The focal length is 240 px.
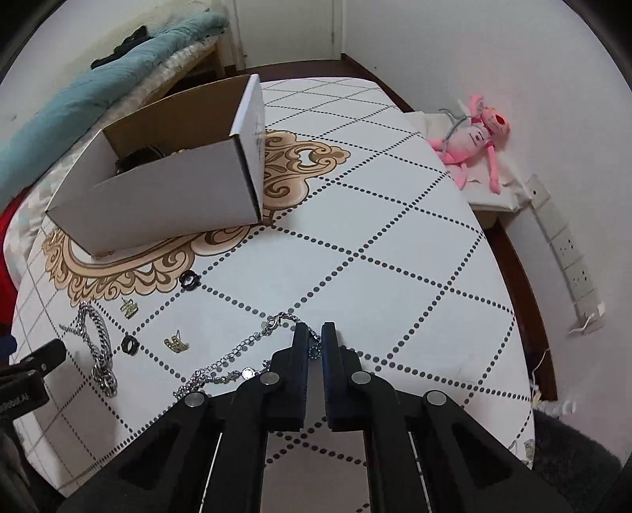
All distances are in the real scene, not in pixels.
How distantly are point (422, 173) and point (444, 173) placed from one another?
0.024m

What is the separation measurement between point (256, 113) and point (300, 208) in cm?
8.1

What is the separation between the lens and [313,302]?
0.136 metres

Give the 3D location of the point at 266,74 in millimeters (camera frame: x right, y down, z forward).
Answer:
(-360, -1465, 1391)

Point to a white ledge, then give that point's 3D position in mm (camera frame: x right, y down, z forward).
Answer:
[494,197], at (475, -185, 495)

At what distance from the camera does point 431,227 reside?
15.8 cm

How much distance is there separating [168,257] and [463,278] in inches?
7.98

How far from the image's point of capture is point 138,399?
10.5cm

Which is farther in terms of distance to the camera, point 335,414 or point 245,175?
point 245,175

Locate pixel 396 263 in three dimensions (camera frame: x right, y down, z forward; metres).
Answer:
(0.051, -0.003, 0.146)

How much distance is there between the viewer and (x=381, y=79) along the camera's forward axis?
111.4 centimetres

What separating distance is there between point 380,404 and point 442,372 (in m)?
0.073

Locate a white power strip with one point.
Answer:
(569, 253)

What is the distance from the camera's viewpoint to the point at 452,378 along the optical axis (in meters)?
0.111

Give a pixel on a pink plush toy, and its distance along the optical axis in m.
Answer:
(478, 138), 0.493 m

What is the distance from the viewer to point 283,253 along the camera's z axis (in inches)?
5.94

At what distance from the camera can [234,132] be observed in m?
0.100

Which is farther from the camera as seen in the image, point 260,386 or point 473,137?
point 473,137

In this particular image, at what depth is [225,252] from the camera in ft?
0.499

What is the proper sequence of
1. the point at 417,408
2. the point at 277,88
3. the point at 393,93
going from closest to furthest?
1. the point at 417,408
2. the point at 277,88
3. the point at 393,93
